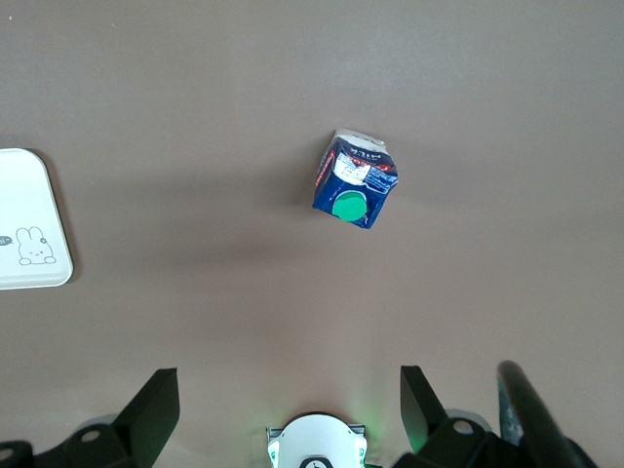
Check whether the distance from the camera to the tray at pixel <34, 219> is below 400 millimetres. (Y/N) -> N
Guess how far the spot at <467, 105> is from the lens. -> about 539 millimetres
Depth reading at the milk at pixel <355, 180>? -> about 364 millimetres
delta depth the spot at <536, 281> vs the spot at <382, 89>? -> about 91 millimetres
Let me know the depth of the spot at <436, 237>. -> about 600 millimetres
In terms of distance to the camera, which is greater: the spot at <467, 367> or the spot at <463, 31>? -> the spot at <467, 367>
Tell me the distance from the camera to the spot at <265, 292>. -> about 628 millimetres
